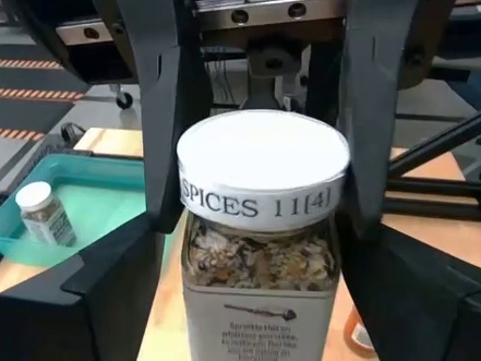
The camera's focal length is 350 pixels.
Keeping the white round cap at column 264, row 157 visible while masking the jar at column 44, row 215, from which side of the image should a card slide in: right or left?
left
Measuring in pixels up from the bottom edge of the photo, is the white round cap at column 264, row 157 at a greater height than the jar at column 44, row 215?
yes
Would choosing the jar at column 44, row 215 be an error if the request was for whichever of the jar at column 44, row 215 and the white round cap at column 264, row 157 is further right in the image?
yes
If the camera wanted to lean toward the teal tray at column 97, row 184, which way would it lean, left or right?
left
